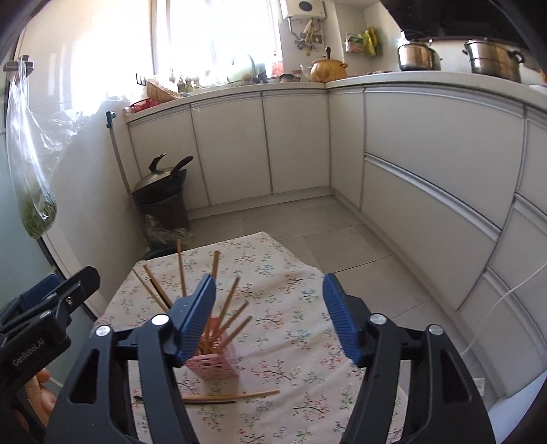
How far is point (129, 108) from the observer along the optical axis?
916 mm

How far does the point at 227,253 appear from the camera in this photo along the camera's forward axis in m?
0.584

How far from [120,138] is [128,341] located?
48.22 inches

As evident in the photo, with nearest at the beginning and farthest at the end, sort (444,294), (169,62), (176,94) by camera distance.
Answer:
(444,294) < (176,94) < (169,62)

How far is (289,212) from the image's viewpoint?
1.311 m

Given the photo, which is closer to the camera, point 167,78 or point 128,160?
point 128,160

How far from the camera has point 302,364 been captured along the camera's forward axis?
0.306 metres

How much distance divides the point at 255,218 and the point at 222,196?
0.841ft

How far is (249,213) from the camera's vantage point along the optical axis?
1348mm

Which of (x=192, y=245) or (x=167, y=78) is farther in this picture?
(x=167, y=78)

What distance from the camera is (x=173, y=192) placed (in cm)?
97.8

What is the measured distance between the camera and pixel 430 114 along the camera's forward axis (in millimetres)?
444

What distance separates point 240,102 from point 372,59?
114.7cm

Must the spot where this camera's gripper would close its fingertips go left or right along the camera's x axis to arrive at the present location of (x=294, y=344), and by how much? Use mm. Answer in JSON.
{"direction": "right", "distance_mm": 44}

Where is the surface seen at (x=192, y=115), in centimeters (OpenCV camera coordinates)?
(-43.3, -61.8, 101.0)

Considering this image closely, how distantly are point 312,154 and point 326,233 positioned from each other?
0.527m

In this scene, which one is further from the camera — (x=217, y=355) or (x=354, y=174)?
(x=354, y=174)

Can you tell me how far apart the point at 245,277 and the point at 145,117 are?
109.2 centimetres

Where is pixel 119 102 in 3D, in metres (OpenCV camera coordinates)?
(-0.858, -0.704, 0.809)

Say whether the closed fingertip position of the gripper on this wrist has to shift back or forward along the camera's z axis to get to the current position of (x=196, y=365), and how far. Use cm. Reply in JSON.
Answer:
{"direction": "forward", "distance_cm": 12.5}

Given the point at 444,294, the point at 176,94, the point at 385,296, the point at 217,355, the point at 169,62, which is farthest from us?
the point at 169,62

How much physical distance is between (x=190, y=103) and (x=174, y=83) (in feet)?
2.299

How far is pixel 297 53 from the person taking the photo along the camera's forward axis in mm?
1314

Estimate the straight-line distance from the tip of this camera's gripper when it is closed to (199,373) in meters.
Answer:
0.279

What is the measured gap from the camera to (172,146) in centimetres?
107.2

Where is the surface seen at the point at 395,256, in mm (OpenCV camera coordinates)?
(592, 143, 861)

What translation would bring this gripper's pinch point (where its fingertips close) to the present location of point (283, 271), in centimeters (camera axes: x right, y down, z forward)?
(3.1, 7.3, 37.2)
